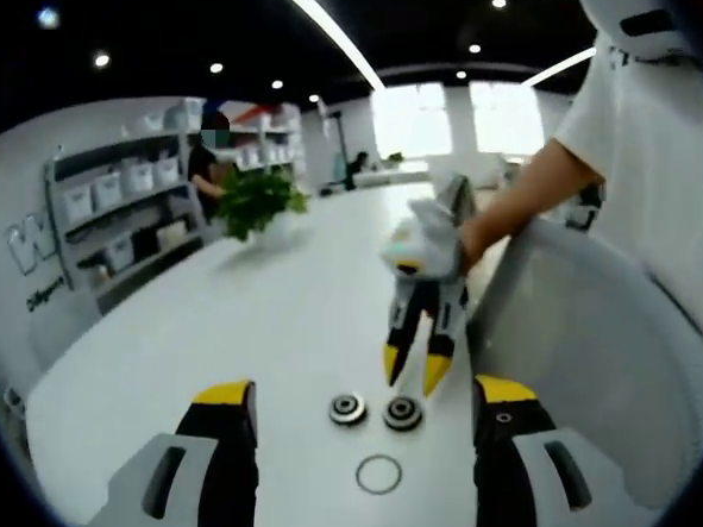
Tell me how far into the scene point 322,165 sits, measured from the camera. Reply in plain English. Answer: Estimated at 4.95 m.
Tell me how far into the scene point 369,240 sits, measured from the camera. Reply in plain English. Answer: Estimated at 0.79 m.
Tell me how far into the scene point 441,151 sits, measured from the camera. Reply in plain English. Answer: Estimated at 4.48 m.
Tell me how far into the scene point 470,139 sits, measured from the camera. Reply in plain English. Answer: Estimated at 4.22 m.
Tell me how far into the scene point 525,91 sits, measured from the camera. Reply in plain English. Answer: Estimated at 3.38 m.
